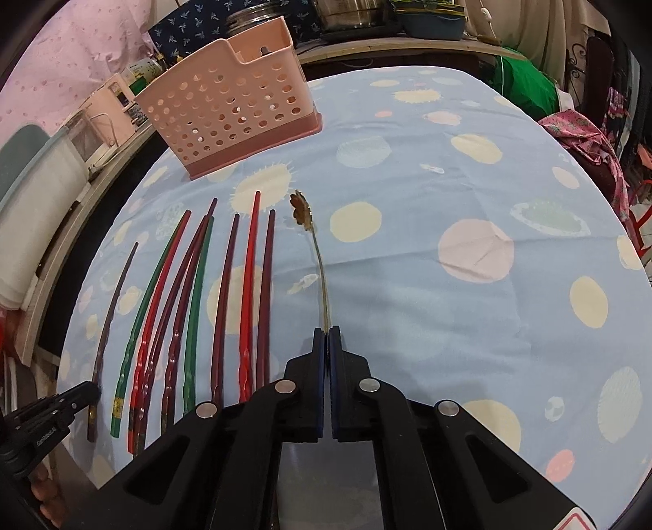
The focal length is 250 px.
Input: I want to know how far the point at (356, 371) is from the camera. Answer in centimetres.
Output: roughly 9 cm
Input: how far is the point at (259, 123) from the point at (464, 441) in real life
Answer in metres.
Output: roughly 0.30 m
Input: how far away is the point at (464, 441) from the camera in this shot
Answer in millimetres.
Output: roughly 48 mm
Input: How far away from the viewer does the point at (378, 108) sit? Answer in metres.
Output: roughly 0.26 m
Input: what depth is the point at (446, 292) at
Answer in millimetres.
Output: roughly 121 mm
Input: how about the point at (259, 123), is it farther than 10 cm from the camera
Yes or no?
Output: yes
